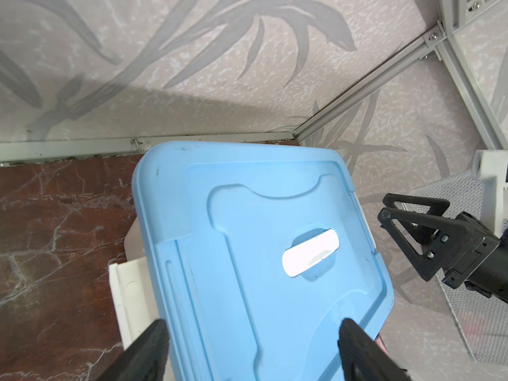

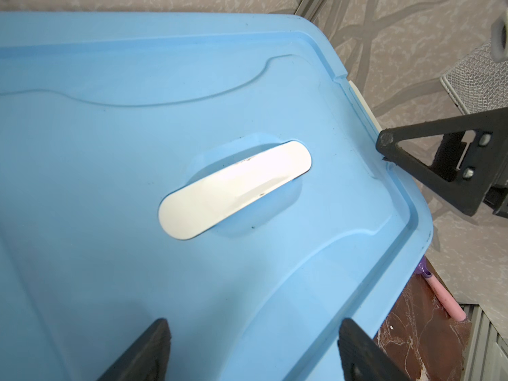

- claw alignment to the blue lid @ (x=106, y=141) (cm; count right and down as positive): (-7.1, -6.3)
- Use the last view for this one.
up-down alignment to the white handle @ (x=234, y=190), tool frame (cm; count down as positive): -3.4
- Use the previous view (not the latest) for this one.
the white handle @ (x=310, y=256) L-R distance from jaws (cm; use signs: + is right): 6.3
